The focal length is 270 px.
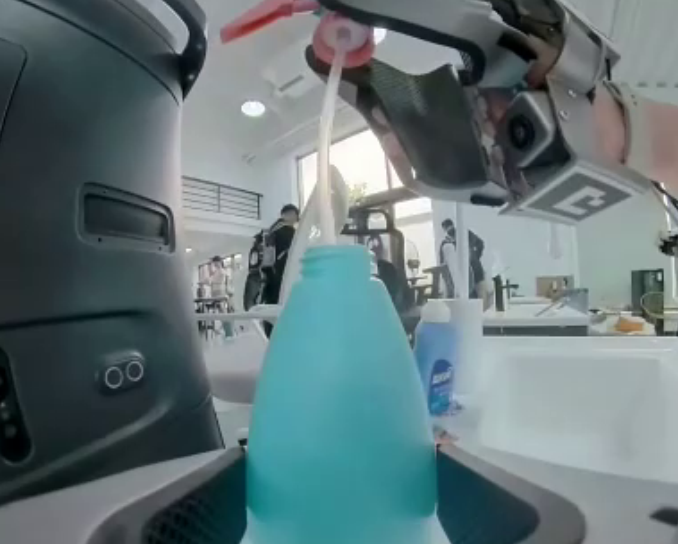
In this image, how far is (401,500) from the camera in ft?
0.194

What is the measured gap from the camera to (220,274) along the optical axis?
16.827 ft

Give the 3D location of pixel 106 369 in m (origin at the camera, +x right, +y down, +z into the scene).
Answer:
(-0.218, 0.082, 0.194)

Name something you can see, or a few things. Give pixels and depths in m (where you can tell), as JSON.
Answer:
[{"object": "bottle", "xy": [339, 441], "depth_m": 0.062}, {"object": "tube", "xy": [324, 154]}]

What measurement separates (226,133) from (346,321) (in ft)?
23.340

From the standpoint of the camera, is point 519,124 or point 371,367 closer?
point 371,367

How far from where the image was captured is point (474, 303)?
0.987 feet

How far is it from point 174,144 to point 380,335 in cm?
41.6

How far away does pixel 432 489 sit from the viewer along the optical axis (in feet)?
0.216

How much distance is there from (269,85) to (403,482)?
6437 millimetres

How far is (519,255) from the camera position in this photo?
3785 mm

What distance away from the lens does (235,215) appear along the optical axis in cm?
610.1

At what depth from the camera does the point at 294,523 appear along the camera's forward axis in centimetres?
5.7

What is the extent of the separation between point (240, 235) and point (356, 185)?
9.484 ft

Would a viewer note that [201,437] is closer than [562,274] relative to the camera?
Yes

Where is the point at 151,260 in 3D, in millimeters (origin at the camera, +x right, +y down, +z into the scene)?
(-212, -20, 274)

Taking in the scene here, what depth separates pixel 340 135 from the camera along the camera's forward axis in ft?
19.549

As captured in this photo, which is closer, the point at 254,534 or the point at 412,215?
the point at 254,534
